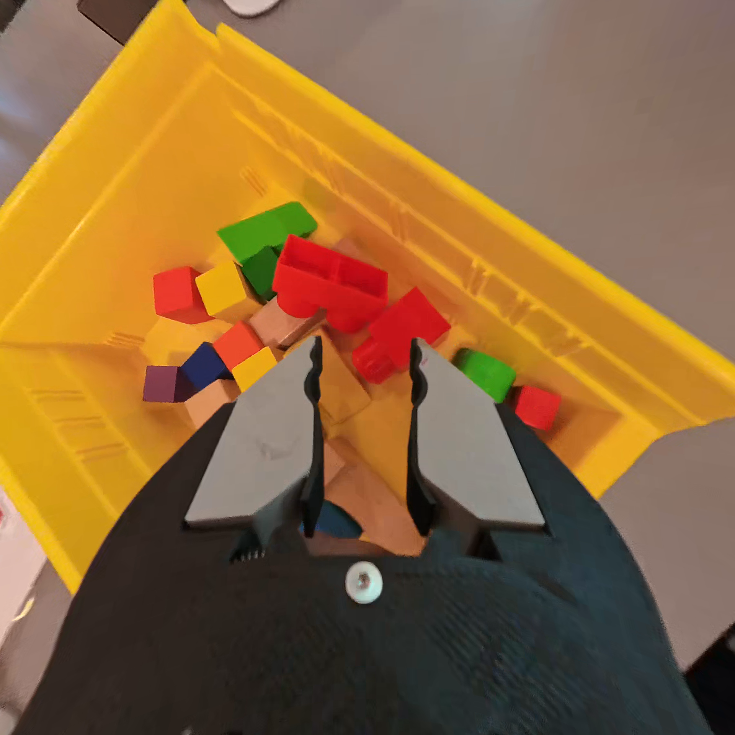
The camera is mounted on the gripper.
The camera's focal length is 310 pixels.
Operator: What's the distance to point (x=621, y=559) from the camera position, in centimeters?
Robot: 5.6 cm
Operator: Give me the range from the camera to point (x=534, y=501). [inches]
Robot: 2.6 in
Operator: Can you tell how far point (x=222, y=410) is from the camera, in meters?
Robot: 0.090 m
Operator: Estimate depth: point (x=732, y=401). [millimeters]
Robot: 92 mm
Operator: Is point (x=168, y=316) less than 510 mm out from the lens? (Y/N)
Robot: Y
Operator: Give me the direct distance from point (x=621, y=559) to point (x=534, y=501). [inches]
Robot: 0.6 in
